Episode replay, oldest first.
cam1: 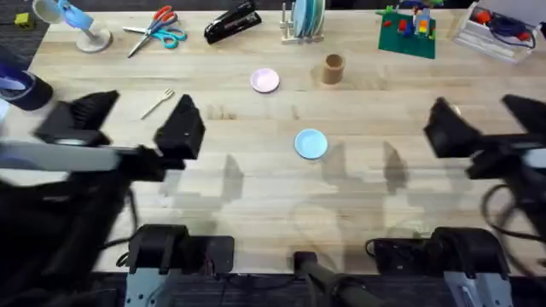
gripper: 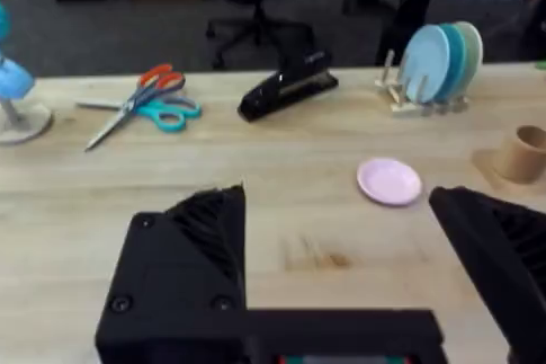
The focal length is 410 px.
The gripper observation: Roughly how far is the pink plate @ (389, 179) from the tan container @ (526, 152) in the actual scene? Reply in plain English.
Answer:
The distance is about 17cm.
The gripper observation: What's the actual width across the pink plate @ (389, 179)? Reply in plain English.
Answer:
I'd put it at 8cm.
